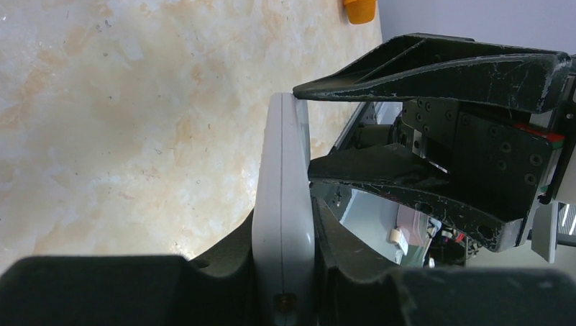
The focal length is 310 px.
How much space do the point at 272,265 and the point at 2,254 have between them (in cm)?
16.4

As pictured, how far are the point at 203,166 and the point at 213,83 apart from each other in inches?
2.85

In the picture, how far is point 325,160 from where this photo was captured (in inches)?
8.27

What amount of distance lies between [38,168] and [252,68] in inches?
7.99

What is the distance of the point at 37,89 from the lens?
16.6 cm

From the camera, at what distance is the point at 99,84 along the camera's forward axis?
19.2 cm

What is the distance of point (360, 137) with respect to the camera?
1.755ft

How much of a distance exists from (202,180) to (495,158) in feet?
0.70

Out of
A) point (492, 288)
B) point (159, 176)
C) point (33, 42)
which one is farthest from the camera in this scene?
point (159, 176)

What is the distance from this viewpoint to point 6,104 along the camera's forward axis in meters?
0.16

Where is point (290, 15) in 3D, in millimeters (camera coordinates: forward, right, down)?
(365, 3, -173)

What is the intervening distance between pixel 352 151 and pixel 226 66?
0.14 m

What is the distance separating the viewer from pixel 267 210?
0.282 ft

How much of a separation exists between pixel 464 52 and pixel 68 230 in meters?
0.24

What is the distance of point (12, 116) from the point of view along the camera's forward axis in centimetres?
15.8

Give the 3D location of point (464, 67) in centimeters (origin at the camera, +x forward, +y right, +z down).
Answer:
(13.7, 7.9, -4.3)

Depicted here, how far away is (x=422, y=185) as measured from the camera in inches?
6.94

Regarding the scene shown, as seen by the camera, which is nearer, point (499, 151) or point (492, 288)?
point (492, 288)

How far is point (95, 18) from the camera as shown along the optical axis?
18.8 cm

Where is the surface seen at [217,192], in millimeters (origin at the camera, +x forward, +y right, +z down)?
(284, -64, 27)

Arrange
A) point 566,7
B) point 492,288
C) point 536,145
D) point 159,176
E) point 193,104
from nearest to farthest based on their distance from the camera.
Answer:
point 492,288, point 536,145, point 159,176, point 193,104, point 566,7

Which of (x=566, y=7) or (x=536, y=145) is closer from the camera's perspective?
(x=536, y=145)

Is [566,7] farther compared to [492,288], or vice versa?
[566,7]
